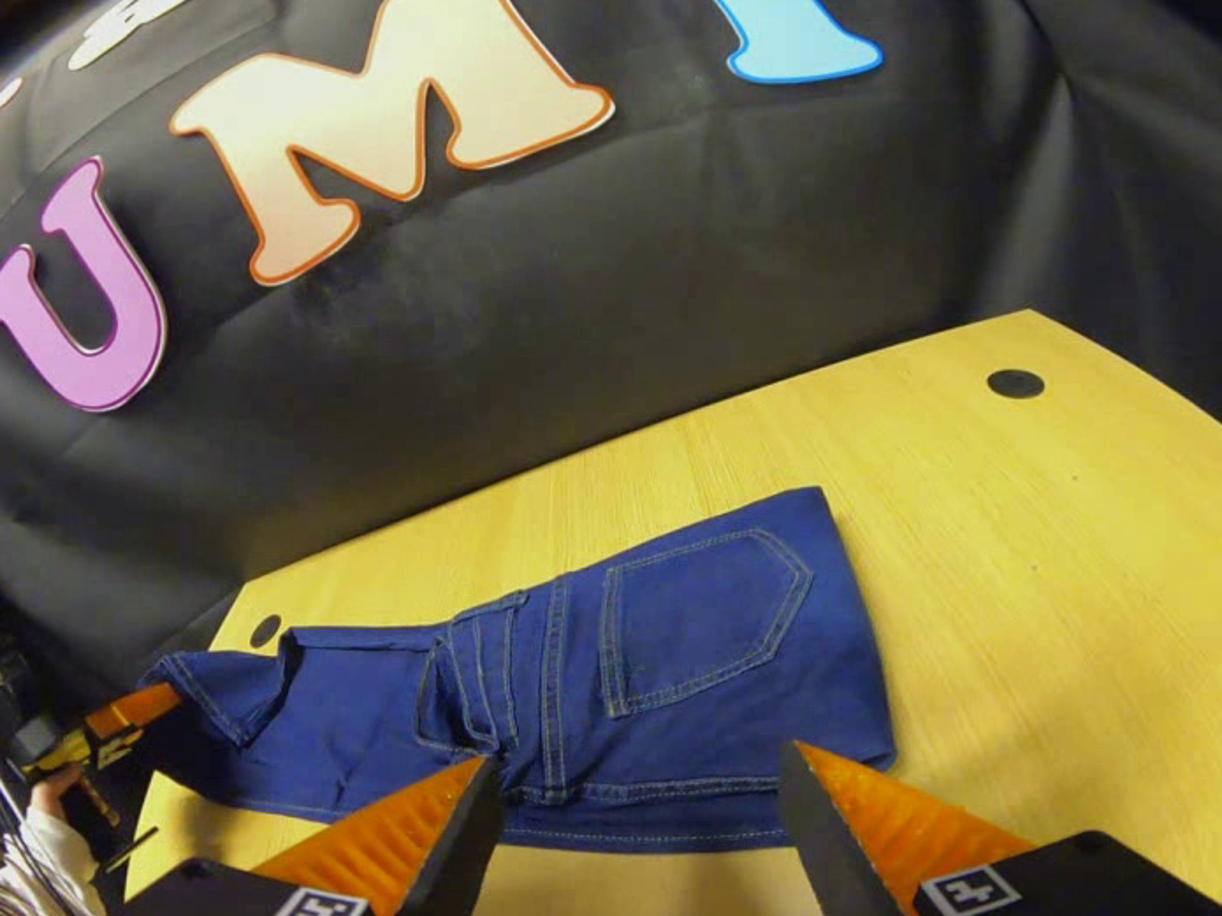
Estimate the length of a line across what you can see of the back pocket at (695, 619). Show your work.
Physical size ≈ 12.5 cm
Edges: (600, 647), (808, 587)
Size in pixels = √((808 - 600)² + (647 - 587)²) = 216 px
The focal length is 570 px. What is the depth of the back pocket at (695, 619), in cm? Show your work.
Depth = focal length · physical size / size in pixels = 570 · 12.5 / 216 = 33.0 cm
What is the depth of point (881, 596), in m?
0.34
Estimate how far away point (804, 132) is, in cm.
40.1
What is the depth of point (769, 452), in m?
0.50
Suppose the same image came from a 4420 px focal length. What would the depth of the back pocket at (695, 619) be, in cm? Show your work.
Depth = focal length · physical size / size in pixels = 4420 · 12.5 / 216 = 255.8 cm
